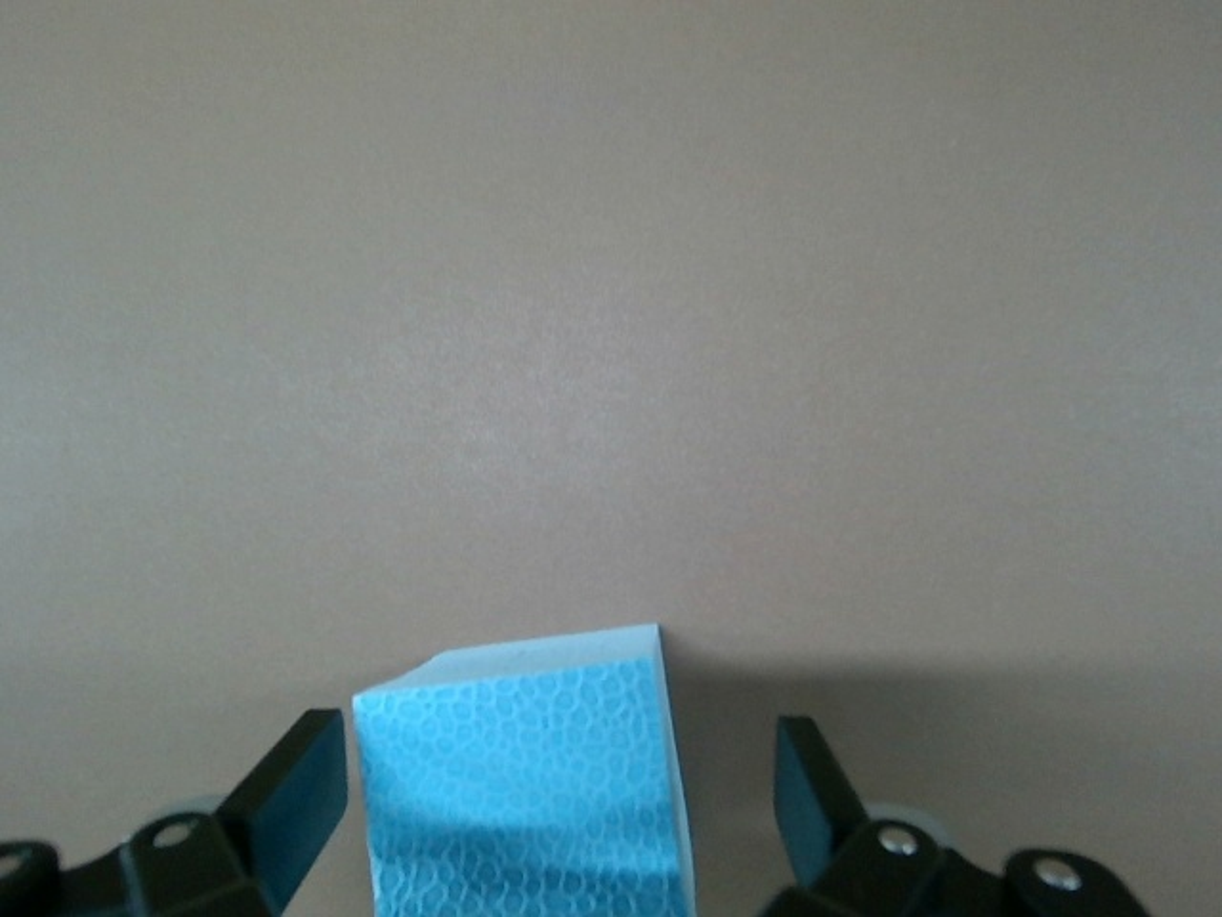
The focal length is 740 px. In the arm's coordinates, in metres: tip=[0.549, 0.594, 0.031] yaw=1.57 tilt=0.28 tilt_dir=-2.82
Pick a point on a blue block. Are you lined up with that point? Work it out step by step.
Blue block: at (520, 765)
Going straight down, the gripper lands at: (567, 730)
Error right in the picture ≈ -0.004 m
Error up in the picture ≈ 0.000 m
Picture right, in the arm's axes = (cos(yaw), sin(yaw)) = (cos(1.57), sin(1.57)) = (0.001, 1.000)
Picture up, in the arm's axes = (-sin(yaw), cos(yaw)) = (-1.000, 0.001)
Move = error right × picture right + error up × picture up = -0.004 × (0.001, 1.000) + 0.000 × (-1.000, 0.001) = (0.000, -0.004) m
Target = tip + move = (0.549, 0.594) + (0.000, -0.004) = (0.549, 0.590) m
Length of the move = √(0.000² + (-0.004)²) = 0.004 m
Lined up (within 0.02 m)? 0.004 < 0.02, so yes
